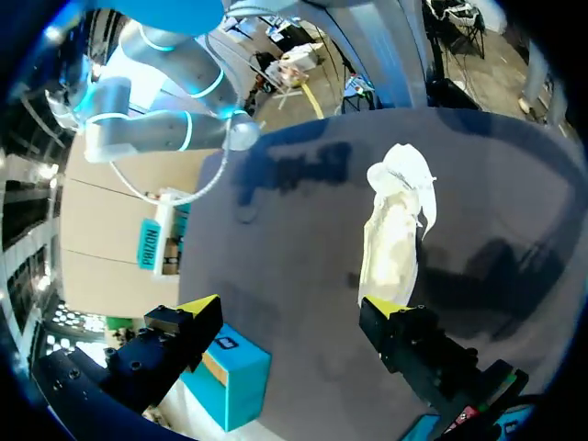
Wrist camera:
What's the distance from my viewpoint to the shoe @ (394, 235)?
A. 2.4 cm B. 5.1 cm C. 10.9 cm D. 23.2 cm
D

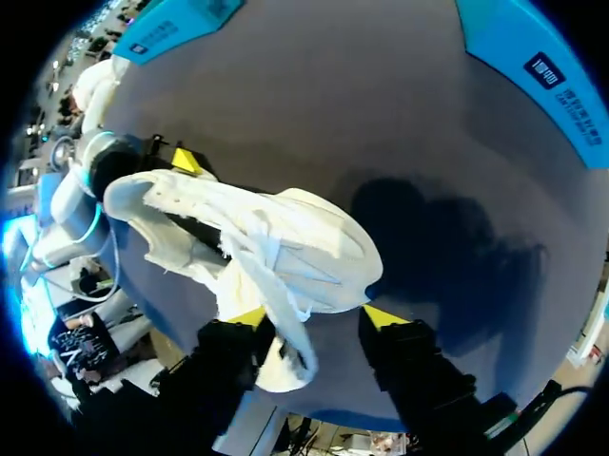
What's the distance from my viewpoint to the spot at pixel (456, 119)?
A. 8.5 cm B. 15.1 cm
B

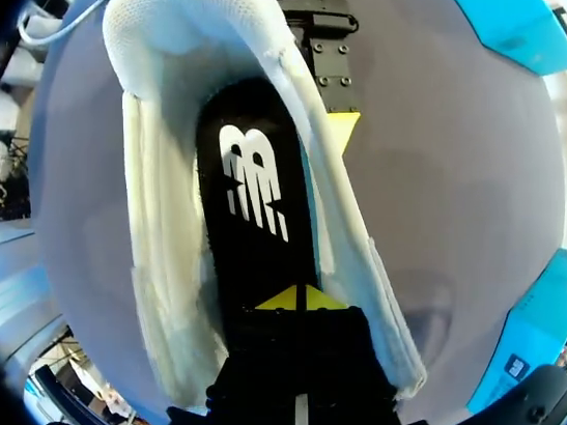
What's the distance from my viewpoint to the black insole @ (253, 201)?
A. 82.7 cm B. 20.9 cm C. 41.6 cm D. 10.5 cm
D

